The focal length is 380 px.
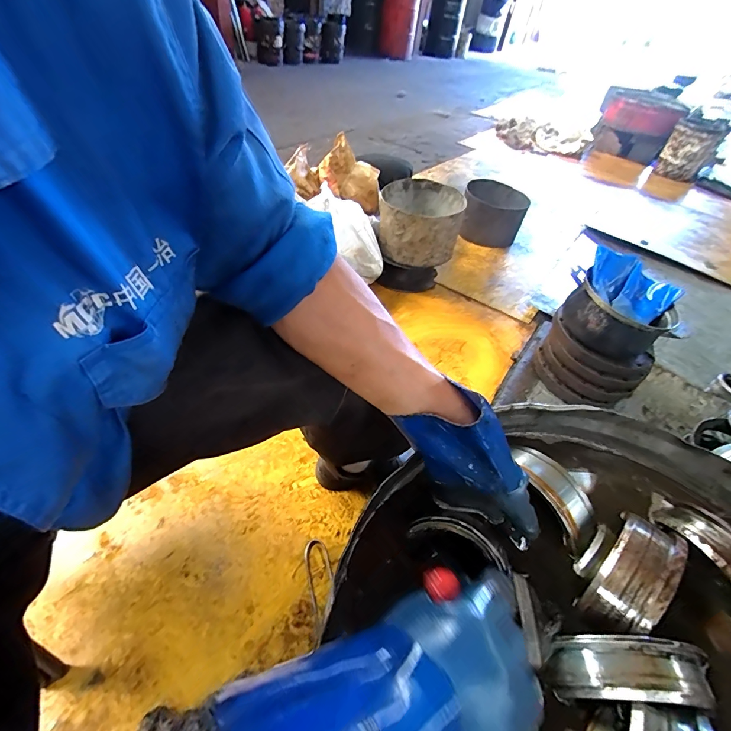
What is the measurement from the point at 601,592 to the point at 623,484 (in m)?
0.19

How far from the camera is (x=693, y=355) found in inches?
50.94

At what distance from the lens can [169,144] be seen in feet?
0.76

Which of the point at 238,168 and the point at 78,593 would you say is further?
the point at 78,593

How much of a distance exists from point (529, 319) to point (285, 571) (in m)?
1.11

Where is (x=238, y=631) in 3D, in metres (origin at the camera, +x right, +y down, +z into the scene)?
(-0.213, 0.448, 0.637)

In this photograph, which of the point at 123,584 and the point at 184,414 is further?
the point at 123,584

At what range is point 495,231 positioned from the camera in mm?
1617

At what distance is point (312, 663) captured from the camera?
225 mm

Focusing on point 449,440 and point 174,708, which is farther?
point 174,708

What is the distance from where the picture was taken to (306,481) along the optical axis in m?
0.84

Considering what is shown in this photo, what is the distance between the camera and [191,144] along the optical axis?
0.778 ft

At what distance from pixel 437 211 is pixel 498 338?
0.53 meters

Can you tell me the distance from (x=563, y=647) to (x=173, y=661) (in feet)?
1.92

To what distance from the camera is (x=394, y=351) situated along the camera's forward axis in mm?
371

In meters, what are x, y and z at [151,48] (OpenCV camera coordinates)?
(-0.118, -0.174, 0.207)

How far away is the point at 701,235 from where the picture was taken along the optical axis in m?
1.97

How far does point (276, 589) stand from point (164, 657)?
0.613 ft

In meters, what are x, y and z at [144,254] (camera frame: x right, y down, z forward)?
(-0.142, -0.071, 0.242)

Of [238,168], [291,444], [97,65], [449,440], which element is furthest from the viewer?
[291,444]

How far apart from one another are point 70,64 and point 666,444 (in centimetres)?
66.0

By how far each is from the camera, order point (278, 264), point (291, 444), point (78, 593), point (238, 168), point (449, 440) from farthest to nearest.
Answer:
point (291, 444), point (78, 593), point (449, 440), point (278, 264), point (238, 168)

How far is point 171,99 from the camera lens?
22.3 cm
